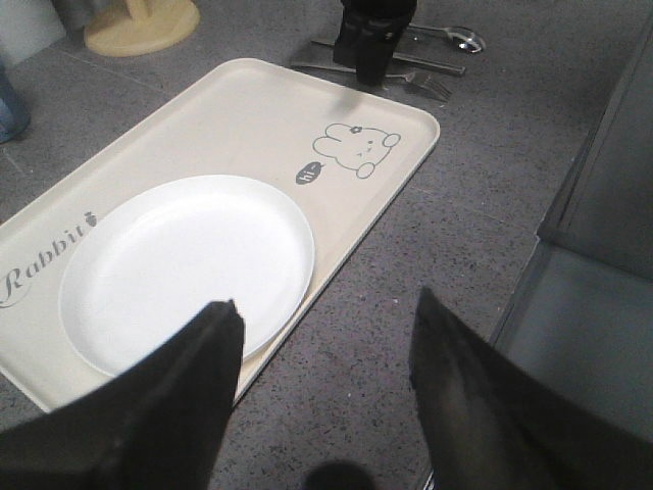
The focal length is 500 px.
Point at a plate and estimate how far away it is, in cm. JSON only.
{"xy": [194, 242], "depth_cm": 39.9}
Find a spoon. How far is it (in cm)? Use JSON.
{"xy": [461, 36], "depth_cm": 57.0}
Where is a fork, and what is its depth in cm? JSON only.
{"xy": [420, 79], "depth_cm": 52.9}
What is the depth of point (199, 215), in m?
0.42
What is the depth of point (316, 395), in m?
0.31
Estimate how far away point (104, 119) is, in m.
0.53
